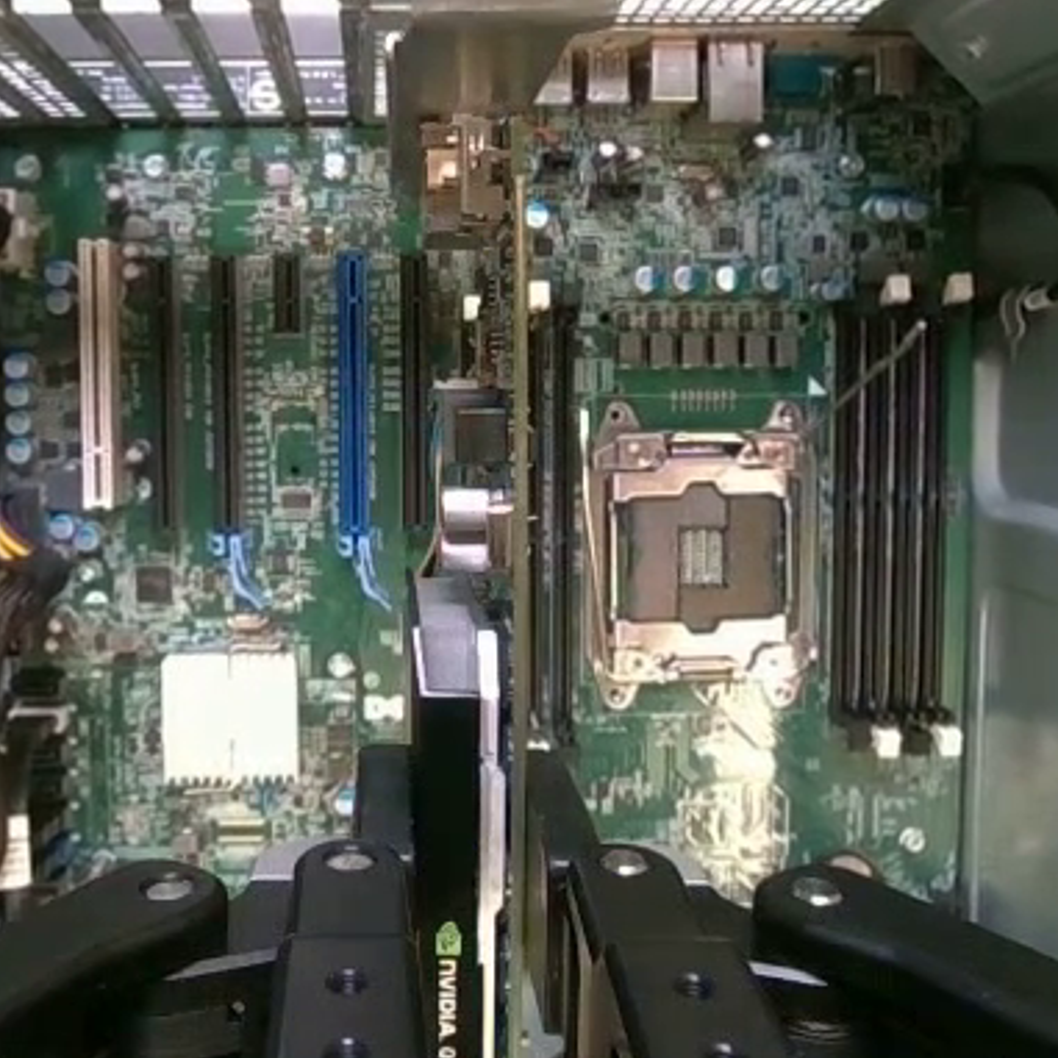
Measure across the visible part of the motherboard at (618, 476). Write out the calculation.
True size: about 31.8 cm
Endpoints: (1, 484), (965, 473)
Size in the image = sqrt((965 - 1)^2 + (484 - 473)^2) = 964 px
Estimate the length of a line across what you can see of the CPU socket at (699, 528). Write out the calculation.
True size: about 8.1 cm
Endpoints: (699, 434), (699, 678)
Size in the image = 678 - 434 = 244 px
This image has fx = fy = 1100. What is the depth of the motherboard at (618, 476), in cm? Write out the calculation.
Distance = focal length * true size / size in the image = 1100 * 31.8 / 964 = 36.3 cm
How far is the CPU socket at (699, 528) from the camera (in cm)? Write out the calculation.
Distance = focal length * true size / size in the image = 1100 * 8.1 / 244 = 36.5 cm
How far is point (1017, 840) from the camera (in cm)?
34.2
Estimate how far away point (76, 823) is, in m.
0.368
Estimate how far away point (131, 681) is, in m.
0.365
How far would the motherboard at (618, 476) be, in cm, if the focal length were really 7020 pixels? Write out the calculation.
Distance = focal length * true size / size in the image = 7020 * 31.8 / 964 = 231.6 cm
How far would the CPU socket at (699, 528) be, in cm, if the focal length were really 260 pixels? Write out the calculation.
Distance = focal length * true size / size in the image = 260 * 8.1 / 244 = 8.6 cm
